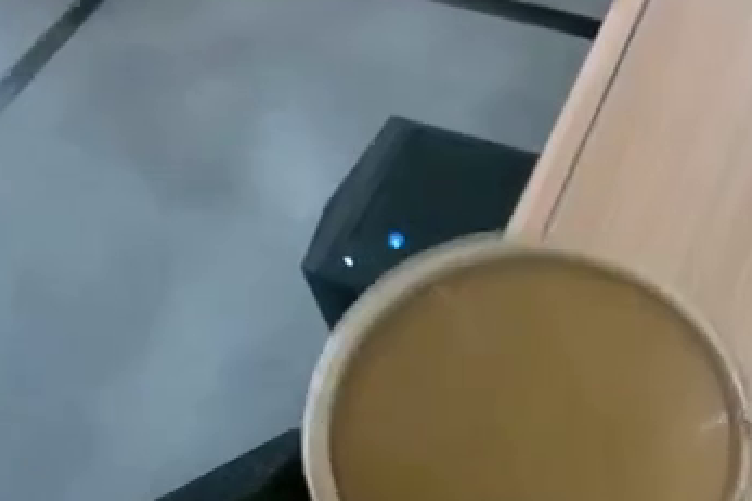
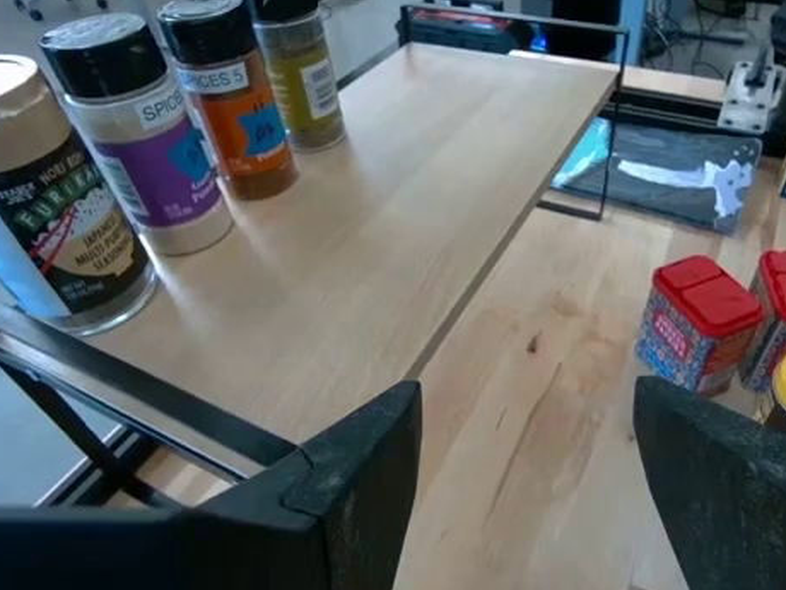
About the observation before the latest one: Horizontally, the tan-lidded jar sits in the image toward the right.
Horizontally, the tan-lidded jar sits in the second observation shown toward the left.
